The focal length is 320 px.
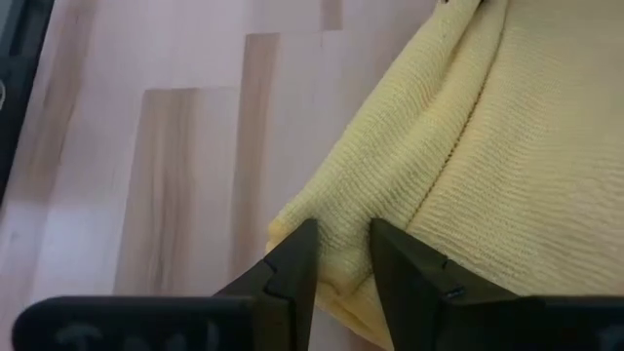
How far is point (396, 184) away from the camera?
0.343 feet

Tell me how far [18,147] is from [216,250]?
0.314 feet

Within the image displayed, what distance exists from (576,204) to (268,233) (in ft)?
0.326

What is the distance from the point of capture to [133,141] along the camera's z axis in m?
0.124

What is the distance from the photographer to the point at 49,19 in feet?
0.465

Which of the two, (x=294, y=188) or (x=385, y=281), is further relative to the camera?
(x=294, y=188)

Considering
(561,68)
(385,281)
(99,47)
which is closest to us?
(385,281)

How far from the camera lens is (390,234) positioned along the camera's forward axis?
91 mm

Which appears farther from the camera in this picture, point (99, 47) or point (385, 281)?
point (99, 47)

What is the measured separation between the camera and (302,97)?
12.2 centimetres

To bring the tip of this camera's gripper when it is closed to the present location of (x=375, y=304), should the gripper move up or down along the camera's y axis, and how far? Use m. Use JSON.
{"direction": "down", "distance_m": 0.022}

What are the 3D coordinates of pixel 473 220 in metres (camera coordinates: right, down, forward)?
(0.052, 0.014, 0.102)

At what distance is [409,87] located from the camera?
11.0 centimetres

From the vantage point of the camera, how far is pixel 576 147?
0.105 metres

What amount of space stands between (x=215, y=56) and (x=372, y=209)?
0.089m

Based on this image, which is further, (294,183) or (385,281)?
(294,183)

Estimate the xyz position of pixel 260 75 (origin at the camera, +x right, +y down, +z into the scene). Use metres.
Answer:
(-0.021, -0.040, 0.126)

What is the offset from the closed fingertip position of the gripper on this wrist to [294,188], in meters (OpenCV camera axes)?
(-0.017, -0.014, 0.005)

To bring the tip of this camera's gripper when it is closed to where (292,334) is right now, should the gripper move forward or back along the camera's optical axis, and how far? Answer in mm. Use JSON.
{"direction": "back", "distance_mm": 53}

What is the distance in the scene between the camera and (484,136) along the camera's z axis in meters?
0.110

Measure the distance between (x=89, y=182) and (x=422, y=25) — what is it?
14.2cm

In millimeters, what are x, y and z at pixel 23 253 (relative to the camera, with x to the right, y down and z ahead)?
(-108, 29, 117)

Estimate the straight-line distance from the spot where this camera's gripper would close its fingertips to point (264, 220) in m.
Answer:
0.028

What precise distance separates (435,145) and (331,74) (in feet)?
0.157

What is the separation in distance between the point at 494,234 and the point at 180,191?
0.110 m

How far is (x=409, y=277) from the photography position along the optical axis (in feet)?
0.239

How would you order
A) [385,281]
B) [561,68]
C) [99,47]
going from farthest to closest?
[99,47]
[561,68]
[385,281]
